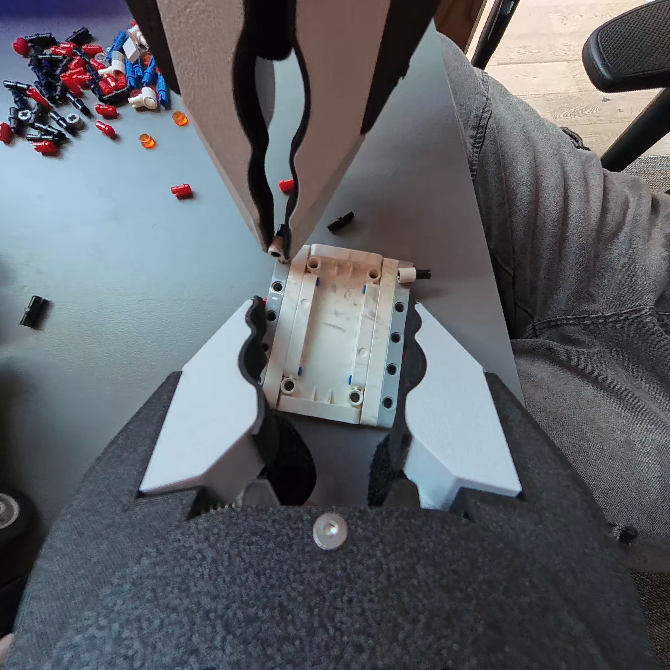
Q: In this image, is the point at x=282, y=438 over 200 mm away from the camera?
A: no
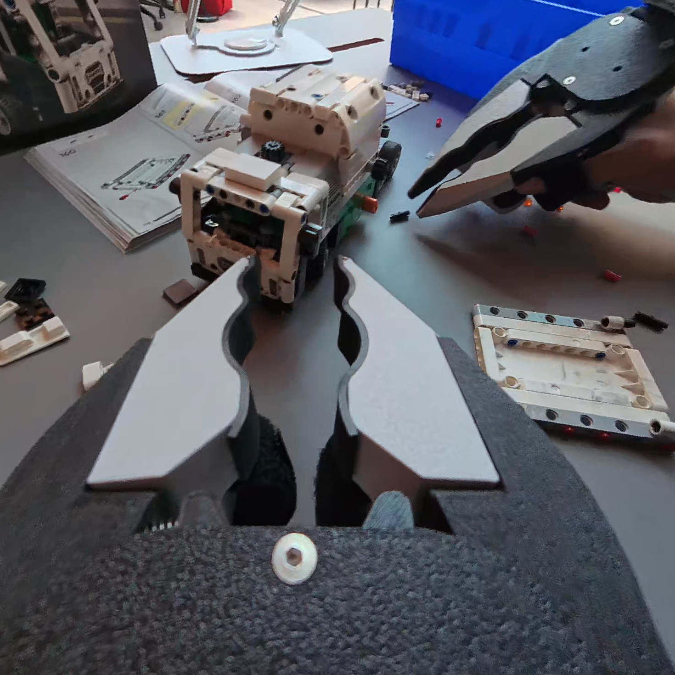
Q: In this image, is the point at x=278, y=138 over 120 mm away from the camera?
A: yes
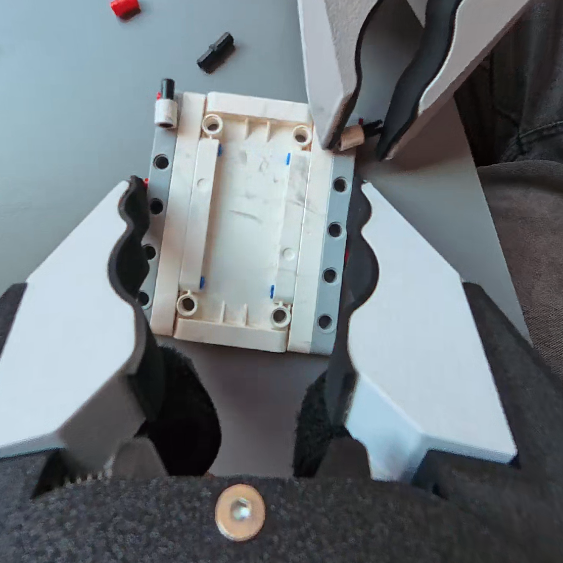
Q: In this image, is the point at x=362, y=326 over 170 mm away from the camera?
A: no
